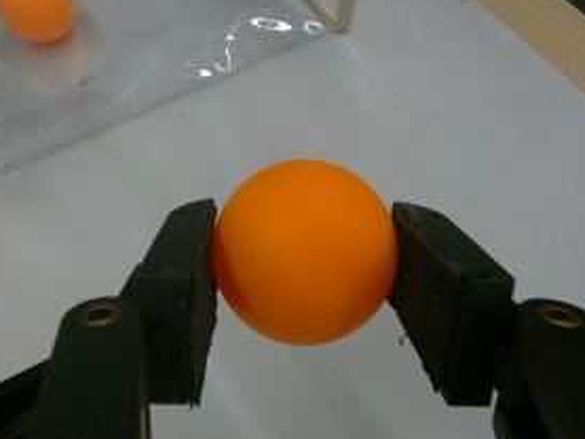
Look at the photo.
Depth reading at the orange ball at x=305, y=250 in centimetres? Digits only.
8.4
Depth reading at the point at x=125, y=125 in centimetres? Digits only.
24.0
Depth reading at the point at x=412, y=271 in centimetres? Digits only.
8.9
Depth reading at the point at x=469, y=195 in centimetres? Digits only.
25.3
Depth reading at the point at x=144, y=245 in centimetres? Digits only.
21.2
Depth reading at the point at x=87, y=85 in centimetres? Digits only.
24.7
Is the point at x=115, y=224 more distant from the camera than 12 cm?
yep
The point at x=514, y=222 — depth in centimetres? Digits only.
25.0
